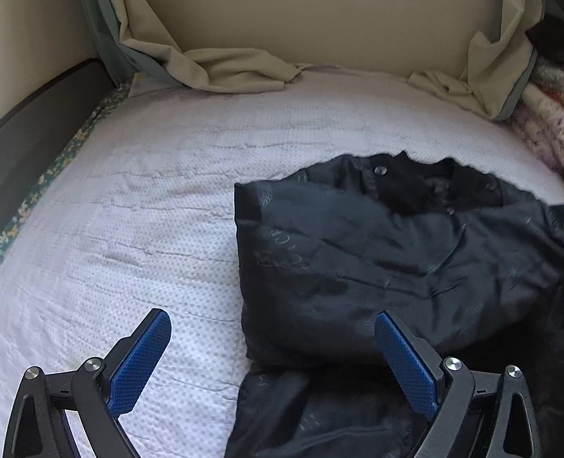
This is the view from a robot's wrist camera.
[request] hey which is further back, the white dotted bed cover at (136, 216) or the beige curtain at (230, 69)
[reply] beige curtain
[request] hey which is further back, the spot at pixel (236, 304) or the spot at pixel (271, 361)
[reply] spot at pixel (236, 304)
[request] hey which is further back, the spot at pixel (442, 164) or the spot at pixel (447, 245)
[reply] spot at pixel (442, 164)
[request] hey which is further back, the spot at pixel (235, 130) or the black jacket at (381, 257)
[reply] spot at pixel (235, 130)
